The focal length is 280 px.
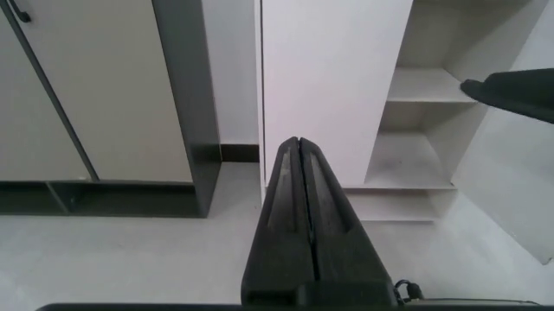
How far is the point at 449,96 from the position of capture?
63.5 centimetres

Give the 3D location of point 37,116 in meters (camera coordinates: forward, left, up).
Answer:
(0.640, 0.557, 0.100)

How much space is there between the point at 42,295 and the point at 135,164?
373 mm

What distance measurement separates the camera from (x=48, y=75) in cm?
58.8

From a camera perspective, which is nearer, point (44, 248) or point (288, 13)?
point (288, 13)

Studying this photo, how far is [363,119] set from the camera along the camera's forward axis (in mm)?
641

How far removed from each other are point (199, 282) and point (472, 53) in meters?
0.885

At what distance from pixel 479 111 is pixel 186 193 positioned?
807mm

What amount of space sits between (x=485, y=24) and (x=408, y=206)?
50.3 cm

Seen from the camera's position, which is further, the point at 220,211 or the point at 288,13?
the point at 220,211

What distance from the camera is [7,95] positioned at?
614mm

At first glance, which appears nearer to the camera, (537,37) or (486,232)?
(537,37)

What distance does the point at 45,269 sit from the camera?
2.318ft

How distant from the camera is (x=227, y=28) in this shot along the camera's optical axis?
791mm

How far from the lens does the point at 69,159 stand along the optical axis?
2.316ft

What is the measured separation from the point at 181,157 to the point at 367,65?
48.6 cm

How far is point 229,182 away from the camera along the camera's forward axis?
3.103ft

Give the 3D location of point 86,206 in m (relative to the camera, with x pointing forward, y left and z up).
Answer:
(0.832, 0.573, -0.141)

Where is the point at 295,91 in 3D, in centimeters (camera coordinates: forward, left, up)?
(60.4, -4.0, 14.7)

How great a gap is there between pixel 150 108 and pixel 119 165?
19.9 centimetres

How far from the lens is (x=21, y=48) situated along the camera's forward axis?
557 mm
